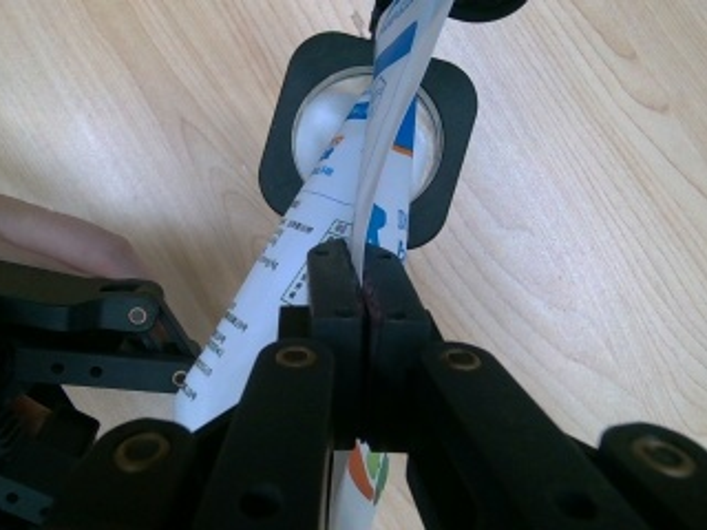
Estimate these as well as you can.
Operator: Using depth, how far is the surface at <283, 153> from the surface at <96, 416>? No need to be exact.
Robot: about 7 in
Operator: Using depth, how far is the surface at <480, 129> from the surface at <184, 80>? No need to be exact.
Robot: about 6 in
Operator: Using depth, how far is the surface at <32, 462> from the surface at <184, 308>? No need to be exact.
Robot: about 5 in
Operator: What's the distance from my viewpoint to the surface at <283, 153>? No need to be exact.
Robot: about 7 in
